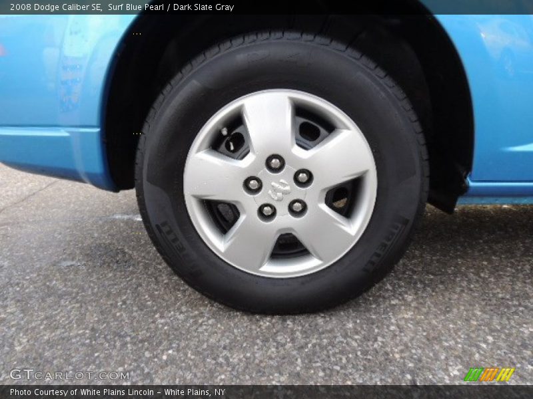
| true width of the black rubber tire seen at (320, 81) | 2.1 feet |
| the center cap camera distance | 4.4 feet |
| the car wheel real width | 2.1 feet |
